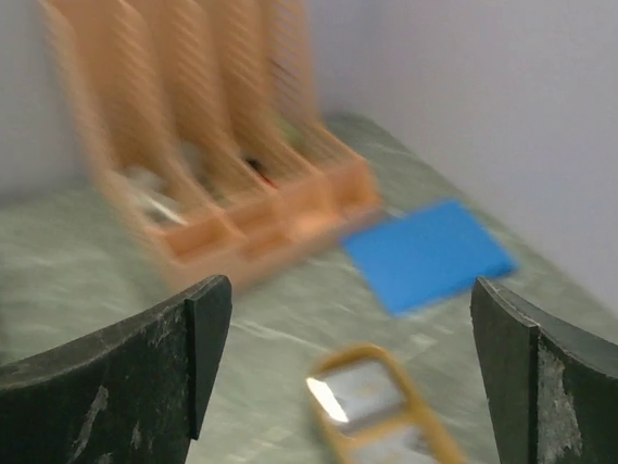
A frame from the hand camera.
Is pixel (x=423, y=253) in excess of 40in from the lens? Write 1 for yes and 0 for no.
0
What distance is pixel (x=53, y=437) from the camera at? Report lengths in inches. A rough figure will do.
3in or so.
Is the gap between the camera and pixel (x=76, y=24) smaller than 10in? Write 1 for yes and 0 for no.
0
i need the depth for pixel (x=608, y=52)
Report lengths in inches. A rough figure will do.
About 22in from the camera.
